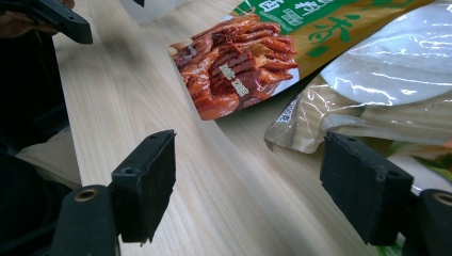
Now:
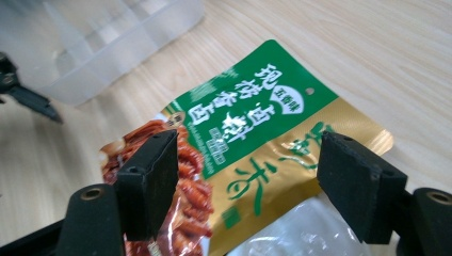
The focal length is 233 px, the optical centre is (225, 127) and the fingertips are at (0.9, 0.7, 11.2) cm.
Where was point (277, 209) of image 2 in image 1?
[367, 33]
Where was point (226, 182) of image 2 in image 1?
[307, 34]
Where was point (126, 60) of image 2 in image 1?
out of view
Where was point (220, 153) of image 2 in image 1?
[296, 21]
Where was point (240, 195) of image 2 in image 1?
[323, 40]
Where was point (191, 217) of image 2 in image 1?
[274, 58]
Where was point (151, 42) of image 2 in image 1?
out of view
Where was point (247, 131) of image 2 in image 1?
[320, 7]
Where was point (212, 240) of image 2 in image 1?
[301, 68]
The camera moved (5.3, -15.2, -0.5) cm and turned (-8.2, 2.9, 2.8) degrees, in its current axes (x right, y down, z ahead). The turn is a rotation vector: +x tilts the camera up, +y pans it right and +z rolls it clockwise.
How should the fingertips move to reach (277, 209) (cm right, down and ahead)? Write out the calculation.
In image 1: (367, 33)
Lens distortion: small
Corrected for the turn = (367, 33) rotated by (8.2, -2.9, -2.8) degrees = (355, -12)
Parallax in y = -12 - 209 = -221 px
Pixels from centre = -12 - 127 = -139 px
Depth = (focal length * move down - pixels from centre * move ahead) / parallax = (233 * (-15.2) - (-139) * (-0.5)) / (-221) = (-3541.6 - 69.5) / (-221) = -3611.1 / (-221) = 16.3 cm
Right of the camera = (x - centre x) * depth / focal length = (277 - 225) * 16.3 / 233 = 3.6 cm
Down from the camera = (y - centre y) * depth / focal length = (209 - 127) * 16.3 / 233 = 5.7 cm
Offset = (right, down, depth) - fingertips = (3.6, 5.7, 16.3) - (0.9, 0.7, 11.2) = (2.7, 5.0, 5.1) cm
Between the fingers? no
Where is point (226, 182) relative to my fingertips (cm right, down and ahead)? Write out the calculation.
In image 1: (307, 34)
Lens distortion: small
Corrected for the turn = (307, 34) rotated by (8.2, -2.9, -2.8) degrees = (294, -9)
Parallax in y = -9 - 182 = -191 px
Pixels from centre = -9 - 127 = -136 px
Depth = (focal length * move down - pixels from centre * move ahead) / parallax = (233 * (-15.2) - (-136) * (-0.5)) / (-191) = (-3541.6 - 68) / (-191) = -3609.6 / (-191) = 18.9 cm
Right of the camera = (x - centre x) * depth / focal length = (226 - 225) * 18.9 / 233 = 0.1 cm
Down from the camera = (y - centre y) * depth / focal length = (182 - 127) * 18.9 / 233 = 4.5 cm
Offset = (right, down, depth) - fingertips = (0.1, 4.5, 18.9) - (0.9, 0.7, 11.2) = (-0.8, 3.8, 7.7) cm
Between the fingers? no
